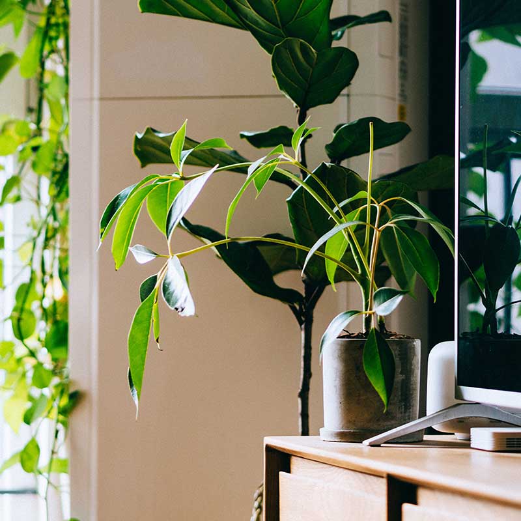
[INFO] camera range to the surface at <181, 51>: 2.10 m
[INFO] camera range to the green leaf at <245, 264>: 1.77 m
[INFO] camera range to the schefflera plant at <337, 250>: 1.62 m
